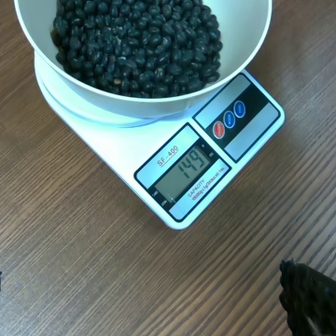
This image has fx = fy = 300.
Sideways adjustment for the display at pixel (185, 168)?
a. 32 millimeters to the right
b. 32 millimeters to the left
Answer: a. 32 millimeters to the right
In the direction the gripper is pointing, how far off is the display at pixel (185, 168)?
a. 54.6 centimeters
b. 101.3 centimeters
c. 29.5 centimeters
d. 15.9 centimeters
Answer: d. 15.9 centimeters
